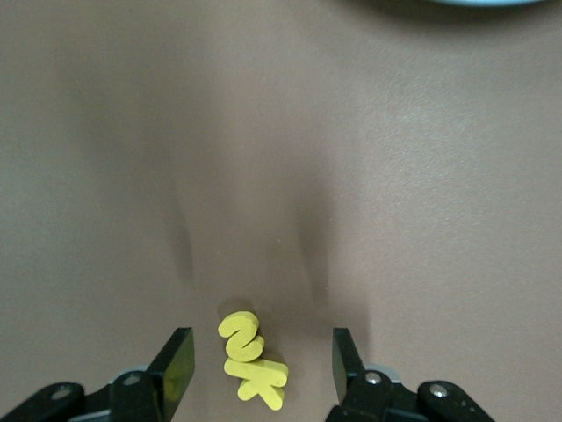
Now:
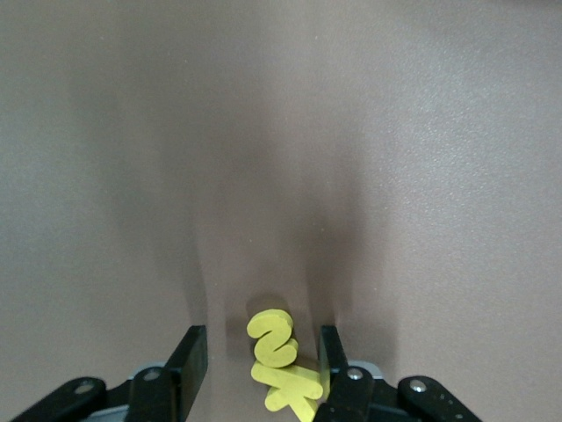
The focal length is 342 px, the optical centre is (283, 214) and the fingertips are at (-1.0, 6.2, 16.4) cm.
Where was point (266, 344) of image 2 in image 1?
[235, 342]
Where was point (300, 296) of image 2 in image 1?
[264, 298]
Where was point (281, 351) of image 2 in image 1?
[249, 347]
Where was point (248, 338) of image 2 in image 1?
[219, 337]
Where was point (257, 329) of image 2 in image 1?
[227, 329]
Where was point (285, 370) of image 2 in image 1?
[254, 363]
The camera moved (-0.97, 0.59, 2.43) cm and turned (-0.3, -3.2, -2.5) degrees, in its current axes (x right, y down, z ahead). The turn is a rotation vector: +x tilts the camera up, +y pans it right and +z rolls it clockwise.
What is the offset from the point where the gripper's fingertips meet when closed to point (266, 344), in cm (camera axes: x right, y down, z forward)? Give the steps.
Match in image 1: (235, 342)
Lens distortion: small
Without the rotation = (235, 342) rotated by (0.3, 3.2, 2.5) degrees = (249, 337)
Disparity in x = 249 − 266 = -17 px
Pixels from centre = 249 − 283 = -34 px
Depth = (focal length × move right − pixels from centre × move ahead) ÷ disparity = (342 × (-0.97) − (-34) × 2.43) ÷ (-17) = (-331.74 − (-82.62)) ÷ (-17) = -249.12 ÷ (-17) = 14.7 cm
Right of the camera = (x − centre x) × depth ÷ focal length = (266 − 283) × 14.7 ÷ 342 = -0.7 cm
Down from the camera = (y − centre y) × depth ÷ focal length = (344 − 214) × 14.7 ÷ 342 = 5.6 cm
From the fingertips = (right, down, depth) − fingertips = (-0.7, 5.6, 14.7) − (-1.0, 6.2, 16.4) = (0.3, -0.6, -1.7) cm
Between the fingers? yes
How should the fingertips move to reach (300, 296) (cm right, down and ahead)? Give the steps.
Match in image 1: (264, 298)
Lens distortion: small
Without the rotation = (264, 298) rotated by (0.3, 3.2, 2.5) degrees = (280, 295)
Disparity in x = 280 − 300 = -20 px
Pixels from centre = 280 − 283 = -3 px
Depth = (focal length × move right − pixels from centre × move ahead) ÷ disparity = (342 × (-0.97) − (-3) × 2.43) ÷ (-20) = (-331.74 − (-7.29)) ÷ (-20) = -324.45 ÷ (-20) = 16.2 cm
Right of the camera = (x − centre x) × depth ÷ focal length = (300 − 283) × 16.2 ÷ 342 = 0.8 cm
Down from the camera = (y − centre y) × depth ÷ focal length = (296 − 214) × 16.2 ÷ 342 = 3.9 cm
From the fingertips = (right, down, depth) − fingertips = (0.8, 3.9, 16.2) − (-1.0, 6.2, 16.4) = (1.8, -2.3, -0.2) cm
Between the fingers? no
